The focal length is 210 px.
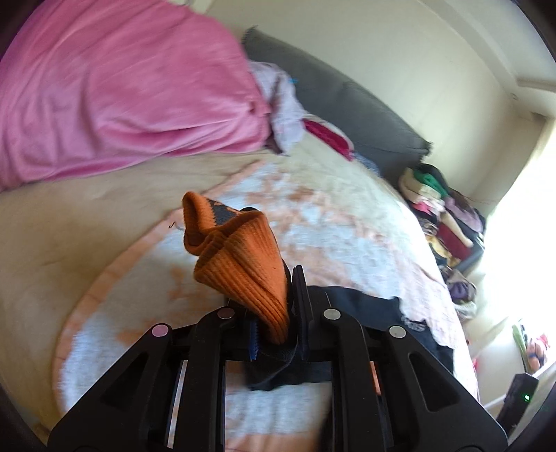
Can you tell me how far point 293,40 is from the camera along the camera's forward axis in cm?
157.8

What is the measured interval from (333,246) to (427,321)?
372mm

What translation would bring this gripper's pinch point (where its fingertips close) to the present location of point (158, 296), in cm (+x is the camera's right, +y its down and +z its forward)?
(-12.6, 4.4, 6.2)

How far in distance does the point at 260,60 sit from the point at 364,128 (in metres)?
1.16

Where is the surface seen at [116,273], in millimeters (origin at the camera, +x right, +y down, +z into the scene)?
(-174, 56, 178)

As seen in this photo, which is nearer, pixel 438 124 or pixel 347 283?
pixel 347 283

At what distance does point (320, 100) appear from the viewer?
1.70 meters

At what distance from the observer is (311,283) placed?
323 millimetres

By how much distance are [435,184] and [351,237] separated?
5.117 ft

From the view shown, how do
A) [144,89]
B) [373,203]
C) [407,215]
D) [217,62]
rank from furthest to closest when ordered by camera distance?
[407,215], [373,203], [217,62], [144,89]

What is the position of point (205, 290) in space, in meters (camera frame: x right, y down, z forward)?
(-0.083, 0.079, 0.229)

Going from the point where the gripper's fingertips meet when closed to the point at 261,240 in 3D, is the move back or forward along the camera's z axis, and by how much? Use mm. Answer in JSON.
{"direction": "back", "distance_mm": 39}

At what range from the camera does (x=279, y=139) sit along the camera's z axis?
0.68 metres

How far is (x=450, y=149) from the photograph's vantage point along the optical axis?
1764 millimetres

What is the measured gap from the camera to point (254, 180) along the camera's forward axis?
1.557ft

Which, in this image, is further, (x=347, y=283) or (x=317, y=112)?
(x=317, y=112)

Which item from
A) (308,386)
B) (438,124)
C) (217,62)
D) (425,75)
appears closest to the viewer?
(308,386)

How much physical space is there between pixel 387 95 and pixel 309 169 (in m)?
1.74

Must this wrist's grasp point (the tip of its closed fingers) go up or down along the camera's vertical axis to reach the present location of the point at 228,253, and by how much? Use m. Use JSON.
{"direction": "up", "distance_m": 0.023}

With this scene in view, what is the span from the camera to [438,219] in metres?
1.45

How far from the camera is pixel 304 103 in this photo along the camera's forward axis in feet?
5.64

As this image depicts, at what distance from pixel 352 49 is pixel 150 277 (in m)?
2.39

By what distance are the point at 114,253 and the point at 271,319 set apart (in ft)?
0.71

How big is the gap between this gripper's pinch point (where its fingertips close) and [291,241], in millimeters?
257

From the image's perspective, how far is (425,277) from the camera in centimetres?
66.2

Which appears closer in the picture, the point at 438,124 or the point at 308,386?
the point at 308,386

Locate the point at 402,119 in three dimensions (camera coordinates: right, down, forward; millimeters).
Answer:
(1276, -1040, 1735)
